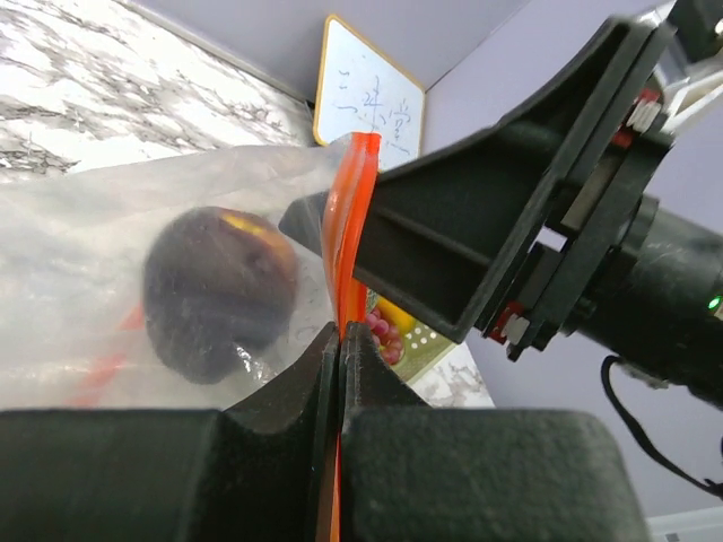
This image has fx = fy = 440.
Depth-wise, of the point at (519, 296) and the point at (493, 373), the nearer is the point at (519, 296).
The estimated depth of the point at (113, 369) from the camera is 0.297 m.
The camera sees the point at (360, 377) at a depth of 0.094 m.
